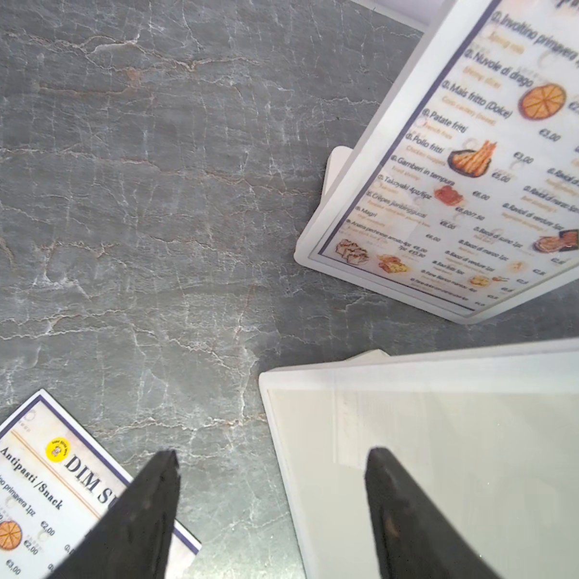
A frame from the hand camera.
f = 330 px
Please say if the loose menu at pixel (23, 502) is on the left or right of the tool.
Left.
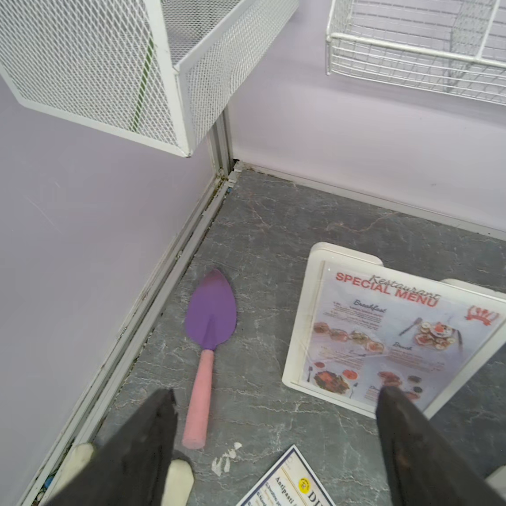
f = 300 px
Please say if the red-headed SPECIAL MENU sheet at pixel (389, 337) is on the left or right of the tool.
Right.
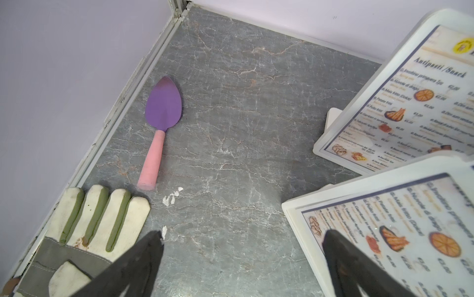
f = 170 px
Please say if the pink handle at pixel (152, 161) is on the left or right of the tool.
Left.
